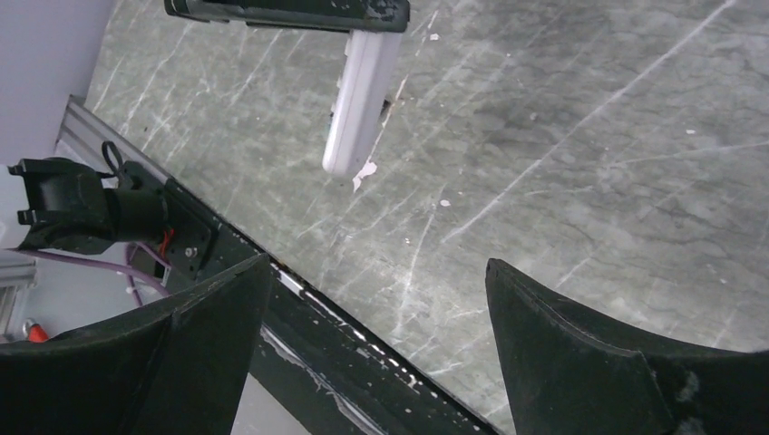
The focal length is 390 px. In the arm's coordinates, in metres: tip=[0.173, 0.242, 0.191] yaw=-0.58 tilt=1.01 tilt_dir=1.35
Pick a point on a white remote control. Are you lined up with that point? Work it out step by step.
White remote control: at (372, 47)
Going straight down, the gripper lands at: (497, 249)
Offset right in the picture: about -0.010 m
Offset up in the picture: about 0.092 m
Picture right, in the arm's axes = (cos(yaw), sin(yaw)) = (cos(-0.58), sin(-0.58)) = (0.836, -0.548)
Picture up, in the arm's axes = (-sin(yaw), cos(yaw)) = (0.548, 0.836)
Move = offset right * picture right + offset up * picture up = -0.010 * (0.836, -0.548) + 0.092 * (0.548, 0.836) = (0.042, 0.082) m
Goal = tip + move = (0.173, 0.242) + (0.042, 0.082) = (0.215, 0.324) m
Distance to move = sqrt(0.042^2 + 0.082^2) = 0.092 m
Lined up (within 0.02 m)? 0.092 >= 0.02, so no
